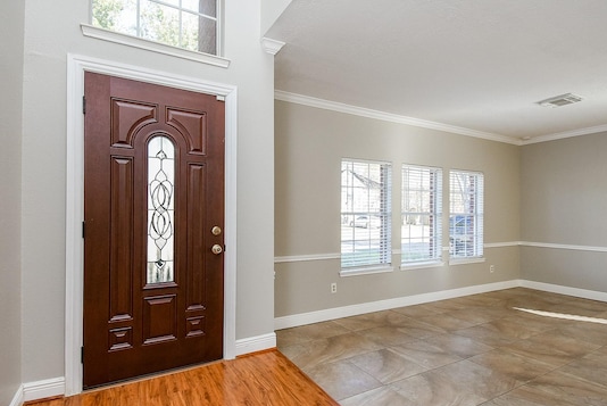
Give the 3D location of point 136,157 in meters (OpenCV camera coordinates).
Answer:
(-1.24, -0.33, 2.31)

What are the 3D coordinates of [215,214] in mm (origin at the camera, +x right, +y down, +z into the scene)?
(-738, 99, 2613)

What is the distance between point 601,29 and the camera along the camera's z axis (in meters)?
2.56

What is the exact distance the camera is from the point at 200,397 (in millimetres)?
2083

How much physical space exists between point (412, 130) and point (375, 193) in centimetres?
117

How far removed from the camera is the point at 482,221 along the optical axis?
5663 mm

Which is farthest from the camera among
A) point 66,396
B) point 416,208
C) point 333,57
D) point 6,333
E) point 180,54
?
point 416,208

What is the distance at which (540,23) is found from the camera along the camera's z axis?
2.49 m

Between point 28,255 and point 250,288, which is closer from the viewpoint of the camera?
point 28,255

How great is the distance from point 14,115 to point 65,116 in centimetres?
29

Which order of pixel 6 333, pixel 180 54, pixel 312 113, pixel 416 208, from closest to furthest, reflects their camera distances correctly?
pixel 6 333 < pixel 180 54 < pixel 312 113 < pixel 416 208

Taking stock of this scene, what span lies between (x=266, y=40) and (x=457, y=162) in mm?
3875

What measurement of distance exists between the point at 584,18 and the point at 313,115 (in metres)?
2.48

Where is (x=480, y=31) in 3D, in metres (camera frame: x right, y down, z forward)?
(1.38, -1.34, 2.61)

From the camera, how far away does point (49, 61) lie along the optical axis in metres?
2.10

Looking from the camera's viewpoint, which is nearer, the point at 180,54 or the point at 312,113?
the point at 180,54

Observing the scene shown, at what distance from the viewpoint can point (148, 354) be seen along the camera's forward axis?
7.56 feet

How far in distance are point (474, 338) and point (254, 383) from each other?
8.15ft

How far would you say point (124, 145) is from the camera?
7.50 feet

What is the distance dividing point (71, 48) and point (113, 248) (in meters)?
1.41

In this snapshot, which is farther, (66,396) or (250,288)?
(250,288)

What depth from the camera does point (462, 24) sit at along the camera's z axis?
2.52 m

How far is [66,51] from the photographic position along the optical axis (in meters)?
2.15
